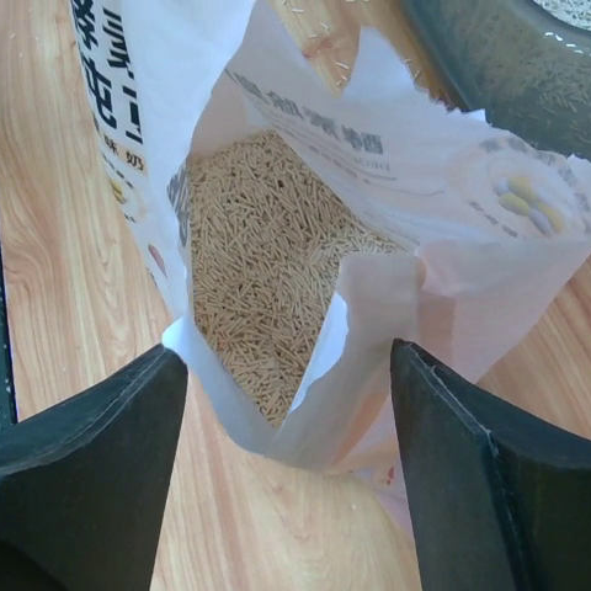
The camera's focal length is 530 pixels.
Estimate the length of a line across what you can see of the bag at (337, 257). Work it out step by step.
True size ≈ 16.6 cm
Endpoints: (92, 108), (501, 356)
Size in pixels = sqrt((501 - 92)^2 + (356 - 108)^2) = 478 px
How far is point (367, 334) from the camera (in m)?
0.141
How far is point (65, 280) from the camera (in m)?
0.383
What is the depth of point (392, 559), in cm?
28.6
